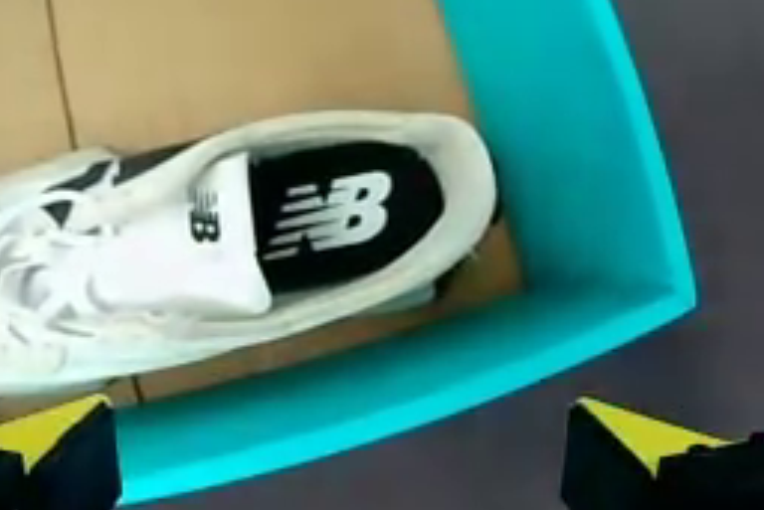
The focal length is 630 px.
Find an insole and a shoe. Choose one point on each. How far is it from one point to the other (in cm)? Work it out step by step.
Insole: pixel (338, 207), depth ≈ 27.2 cm
Shoe: pixel (99, 266), depth ≈ 21.0 cm
Gap across the image ≈ 8.6 cm
Depth gap = 27.2 − 21.0 = 6.2 cm
Distance = √(gap across the image² + depth gap²) = √(8.6² + 6.2²) = 10.6 cm
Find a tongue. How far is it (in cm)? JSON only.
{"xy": [186, 255], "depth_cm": 20.3}
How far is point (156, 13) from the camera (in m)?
0.317
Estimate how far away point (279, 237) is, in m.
0.262
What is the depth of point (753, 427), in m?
0.332
